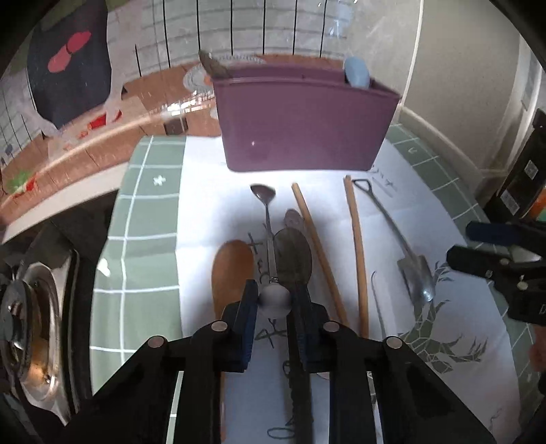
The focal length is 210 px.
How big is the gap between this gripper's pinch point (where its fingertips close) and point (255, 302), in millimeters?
32

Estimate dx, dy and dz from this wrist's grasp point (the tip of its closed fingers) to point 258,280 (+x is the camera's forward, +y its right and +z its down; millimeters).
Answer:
(18, -11, 1)

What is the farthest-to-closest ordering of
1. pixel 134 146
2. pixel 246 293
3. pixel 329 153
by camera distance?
pixel 134 146 > pixel 329 153 > pixel 246 293

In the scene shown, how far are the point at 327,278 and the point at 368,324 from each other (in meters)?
0.047

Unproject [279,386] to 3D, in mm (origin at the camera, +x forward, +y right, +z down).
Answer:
(106, 4, 98)

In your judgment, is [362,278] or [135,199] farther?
[135,199]

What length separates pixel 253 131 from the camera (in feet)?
0.599

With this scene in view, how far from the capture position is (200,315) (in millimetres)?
131

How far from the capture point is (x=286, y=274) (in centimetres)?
15.2

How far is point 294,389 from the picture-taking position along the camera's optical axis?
10.4 centimetres

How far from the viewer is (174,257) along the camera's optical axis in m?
0.154

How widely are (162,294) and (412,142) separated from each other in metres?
0.380

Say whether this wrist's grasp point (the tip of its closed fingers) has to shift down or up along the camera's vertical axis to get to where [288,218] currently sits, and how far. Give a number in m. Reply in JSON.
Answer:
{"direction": "up", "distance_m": 0.046}

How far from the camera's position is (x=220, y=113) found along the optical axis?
167 millimetres

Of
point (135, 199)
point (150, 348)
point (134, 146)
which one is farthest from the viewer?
point (134, 146)

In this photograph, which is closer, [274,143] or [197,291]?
[197,291]

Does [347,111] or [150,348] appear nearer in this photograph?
[150,348]

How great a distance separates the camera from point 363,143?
0.201 metres

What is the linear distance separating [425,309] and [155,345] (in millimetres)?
187

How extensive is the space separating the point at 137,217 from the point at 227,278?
0.107m

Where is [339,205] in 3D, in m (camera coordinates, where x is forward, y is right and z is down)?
(0.197, 0.064, -0.025)

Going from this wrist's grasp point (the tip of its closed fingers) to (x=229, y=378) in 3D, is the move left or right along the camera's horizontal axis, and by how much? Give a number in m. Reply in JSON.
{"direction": "left", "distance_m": 0.028}

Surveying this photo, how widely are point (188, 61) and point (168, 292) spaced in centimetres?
26.2

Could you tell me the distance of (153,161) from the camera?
0.210m

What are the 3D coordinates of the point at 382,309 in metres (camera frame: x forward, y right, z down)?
(0.136, 0.082, 0.059)

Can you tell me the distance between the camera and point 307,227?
0.178m

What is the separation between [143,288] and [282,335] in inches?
4.27
